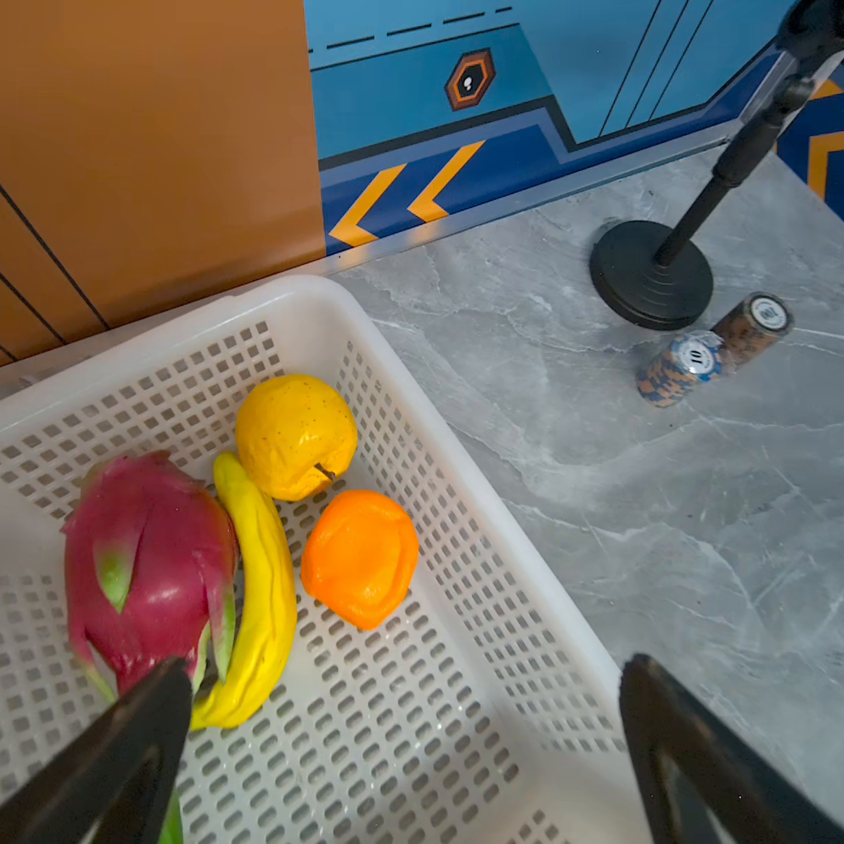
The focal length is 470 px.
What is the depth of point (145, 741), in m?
0.08
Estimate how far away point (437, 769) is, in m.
0.28
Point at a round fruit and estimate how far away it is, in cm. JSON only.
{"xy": [292, 434], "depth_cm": 27.8}
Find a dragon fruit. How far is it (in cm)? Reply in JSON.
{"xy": [151, 557], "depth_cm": 23.7}
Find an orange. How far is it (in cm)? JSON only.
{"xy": [359, 557], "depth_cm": 27.3}
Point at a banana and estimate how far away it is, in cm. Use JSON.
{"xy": [264, 599], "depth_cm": 27.7}
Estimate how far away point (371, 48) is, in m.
0.33
